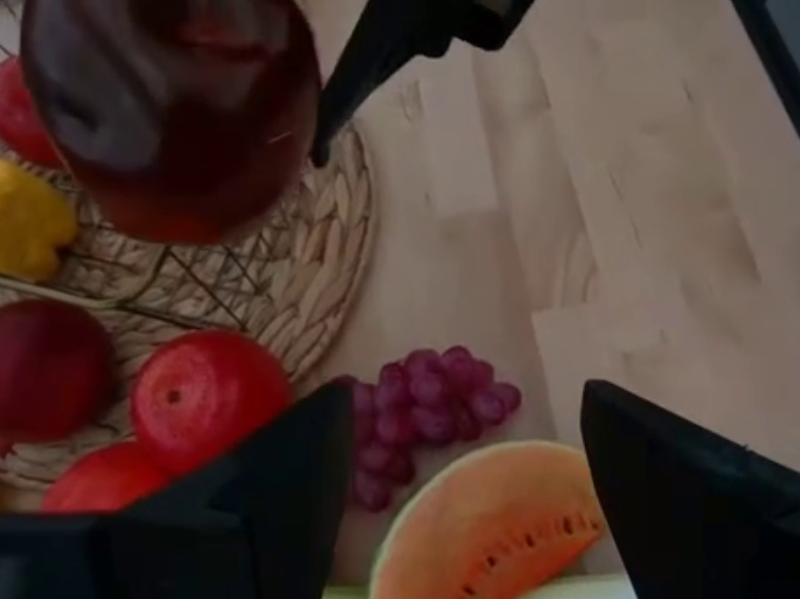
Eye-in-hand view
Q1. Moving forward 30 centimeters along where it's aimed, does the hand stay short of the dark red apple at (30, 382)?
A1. no

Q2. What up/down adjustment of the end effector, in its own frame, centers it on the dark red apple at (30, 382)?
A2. 8.1 centimeters down

